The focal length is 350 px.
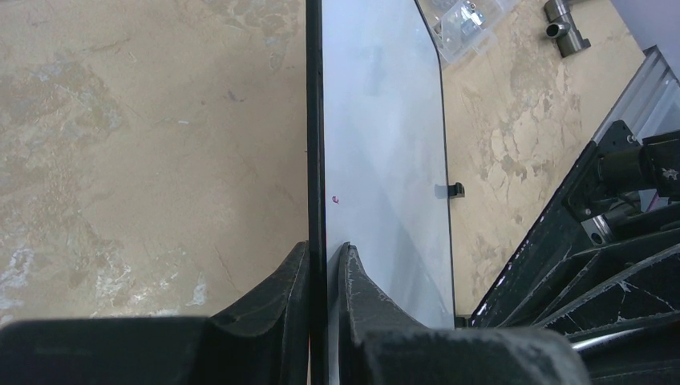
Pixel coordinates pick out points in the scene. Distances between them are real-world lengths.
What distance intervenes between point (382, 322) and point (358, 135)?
4.52 inches

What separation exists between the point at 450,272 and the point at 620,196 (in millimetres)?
328

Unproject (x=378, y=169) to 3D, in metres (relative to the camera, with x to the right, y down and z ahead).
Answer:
(0.018, -0.015, 0.196)

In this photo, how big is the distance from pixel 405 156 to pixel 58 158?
284 millimetres

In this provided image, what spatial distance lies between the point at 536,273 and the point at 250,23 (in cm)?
46.5

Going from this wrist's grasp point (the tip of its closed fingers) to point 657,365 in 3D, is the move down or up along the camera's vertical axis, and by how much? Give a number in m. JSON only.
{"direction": "down", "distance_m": 0.031}

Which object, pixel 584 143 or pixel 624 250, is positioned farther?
pixel 584 143

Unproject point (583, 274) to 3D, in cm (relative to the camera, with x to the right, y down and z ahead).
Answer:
(10.7, 3.5, 15.3)

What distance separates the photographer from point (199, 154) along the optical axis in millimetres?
324

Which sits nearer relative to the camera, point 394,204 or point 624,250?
point 624,250

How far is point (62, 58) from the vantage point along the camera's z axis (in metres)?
0.293

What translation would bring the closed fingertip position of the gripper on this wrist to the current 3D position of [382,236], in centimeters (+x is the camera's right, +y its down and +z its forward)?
(2.9, -0.2, 4.4)

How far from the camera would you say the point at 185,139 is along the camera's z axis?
1.055 feet

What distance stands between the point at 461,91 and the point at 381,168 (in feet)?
1.010

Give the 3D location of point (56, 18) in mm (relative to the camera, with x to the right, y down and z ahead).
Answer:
(-250, -153, 295)

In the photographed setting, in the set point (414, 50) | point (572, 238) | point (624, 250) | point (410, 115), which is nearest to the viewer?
point (624, 250)

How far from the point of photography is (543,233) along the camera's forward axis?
0.470 metres

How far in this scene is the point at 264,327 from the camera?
6.3 centimetres

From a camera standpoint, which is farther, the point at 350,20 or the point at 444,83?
the point at 444,83

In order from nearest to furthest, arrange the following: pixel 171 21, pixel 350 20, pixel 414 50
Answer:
pixel 350 20 < pixel 414 50 < pixel 171 21

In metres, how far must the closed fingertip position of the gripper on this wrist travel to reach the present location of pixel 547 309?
0.104

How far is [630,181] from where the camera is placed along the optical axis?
18.60 inches

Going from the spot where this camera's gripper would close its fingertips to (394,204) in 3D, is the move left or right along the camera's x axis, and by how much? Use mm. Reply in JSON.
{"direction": "right", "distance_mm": 39}

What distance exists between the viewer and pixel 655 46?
2.033 feet

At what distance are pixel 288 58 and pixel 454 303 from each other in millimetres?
330

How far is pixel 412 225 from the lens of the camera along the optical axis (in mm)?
251

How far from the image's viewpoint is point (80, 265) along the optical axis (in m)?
0.281
